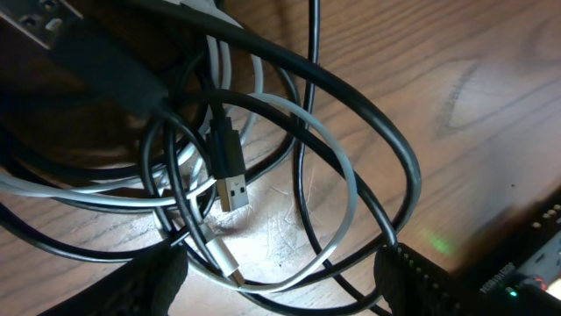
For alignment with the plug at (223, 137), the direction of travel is left.
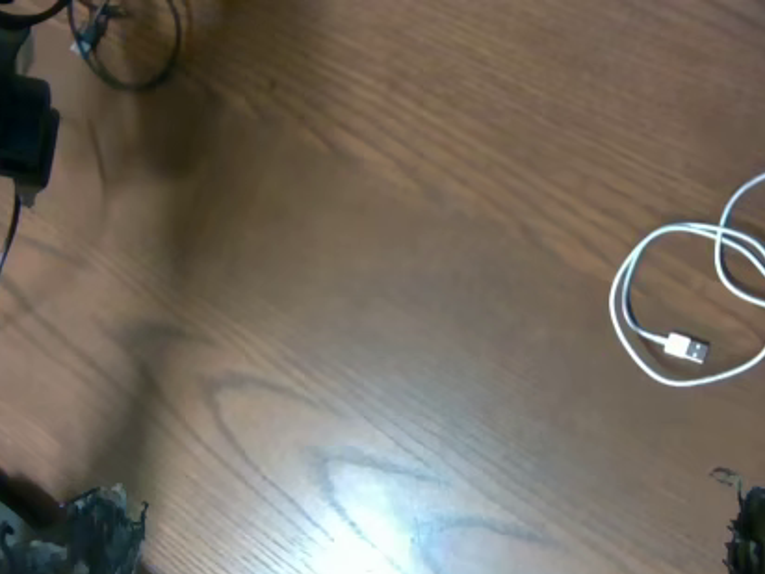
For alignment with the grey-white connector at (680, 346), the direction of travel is right.
